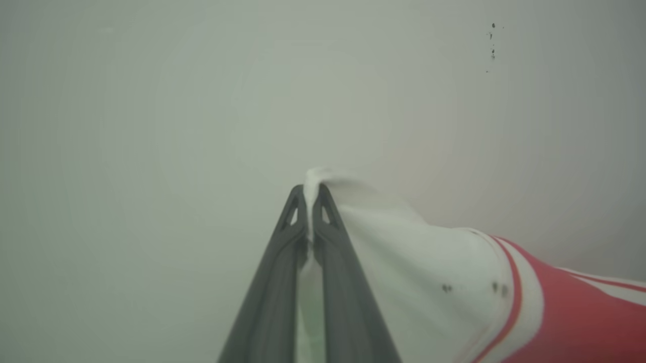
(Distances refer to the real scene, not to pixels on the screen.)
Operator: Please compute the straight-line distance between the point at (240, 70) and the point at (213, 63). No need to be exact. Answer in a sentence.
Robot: The segment joining the point at (240, 70) and the point at (213, 63) has a length of 0.03 m.
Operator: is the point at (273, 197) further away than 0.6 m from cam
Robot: No.
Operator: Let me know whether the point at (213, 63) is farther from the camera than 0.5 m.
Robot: No.
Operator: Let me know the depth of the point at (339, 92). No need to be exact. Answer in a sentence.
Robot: Relative to the camera, the point at (339, 92) sits at a depth of 0.25 m.
